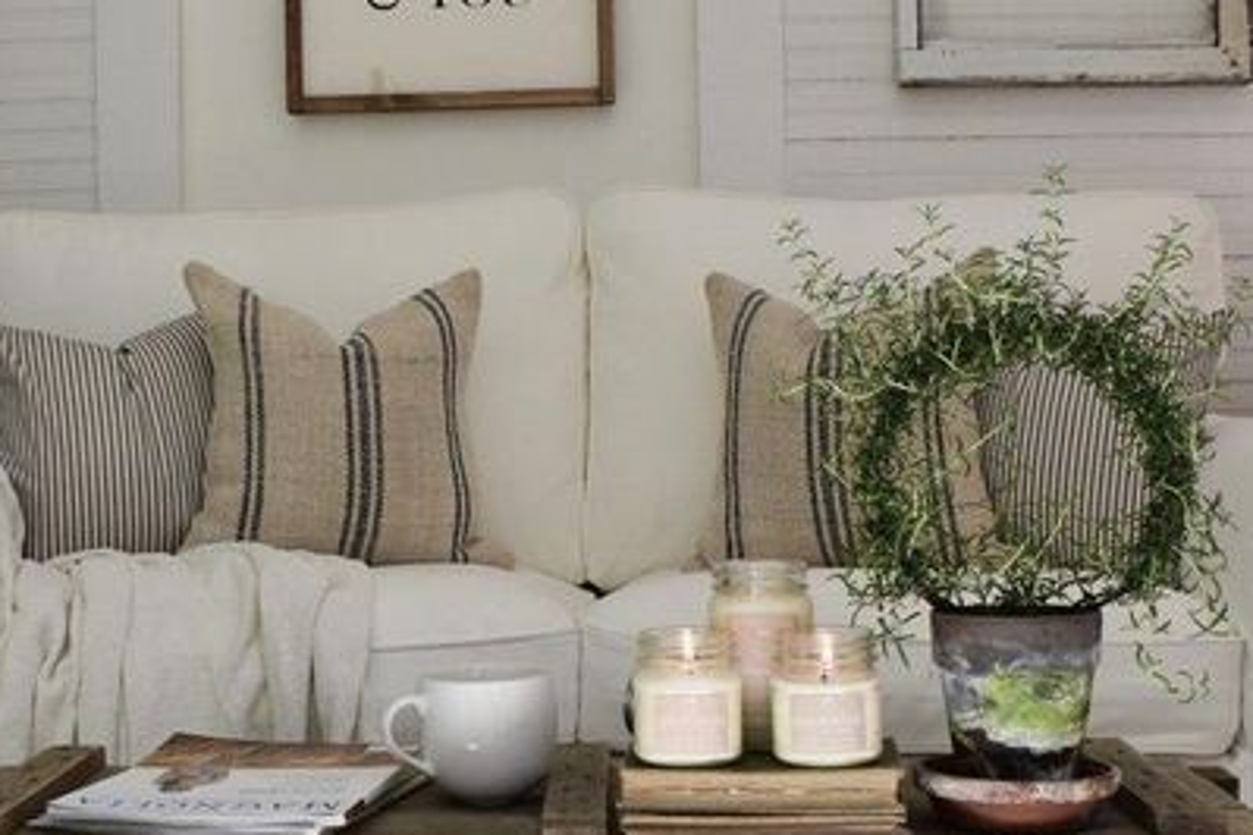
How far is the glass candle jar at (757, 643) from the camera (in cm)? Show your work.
Edges: (761, 561), (761, 752)
Real size ≈ 15.9 cm
Apparent size = 752 - 561 = 191 px
Focal length ≈ 2370 px
Depth = focal length * real size / apparent size = 2370 * 15.9 / 191 = 197.3 cm
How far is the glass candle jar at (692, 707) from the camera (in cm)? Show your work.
Edges: (685, 627), (685, 770)
Real size ≈ 11.2 cm
Apparent size = 770 - 627 = 143 px
Depth = focal length * real size / apparent size = 2370 * 11.2 / 143 = 185.6 cm
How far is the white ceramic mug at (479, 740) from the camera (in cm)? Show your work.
Edges: (381, 735), (557, 735)
Real size ≈ 14.4 cm
Apparent size = 557 - 381 = 176 px
Depth = focal length * real size / apparent size = 2370 * 14.4 / 176 = 193.9 cm
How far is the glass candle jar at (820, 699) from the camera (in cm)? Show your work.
Edges: (826, 629), (826, 770)
Real size ≈ 11.0 cm
Apparent size = 770 - 629 = 141 px
Depth = focal length * real size / apparent size = 2370 * 11.0 / 141 = 184.9 cm
